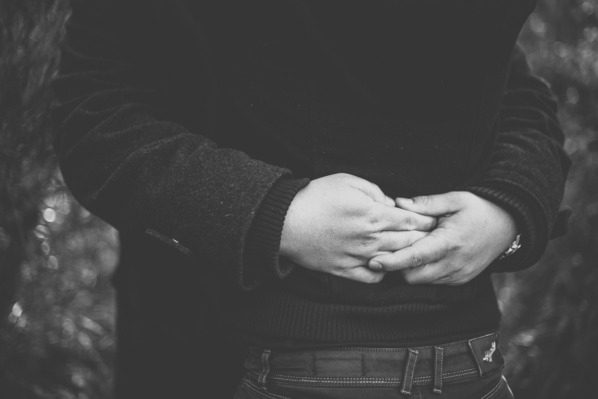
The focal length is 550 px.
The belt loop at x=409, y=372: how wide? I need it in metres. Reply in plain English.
I'd say 0.011 m.
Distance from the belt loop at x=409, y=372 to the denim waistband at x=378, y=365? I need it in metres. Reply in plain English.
Somewhere around 0.038 m.
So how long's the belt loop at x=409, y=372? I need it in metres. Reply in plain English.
0.054 m or so.
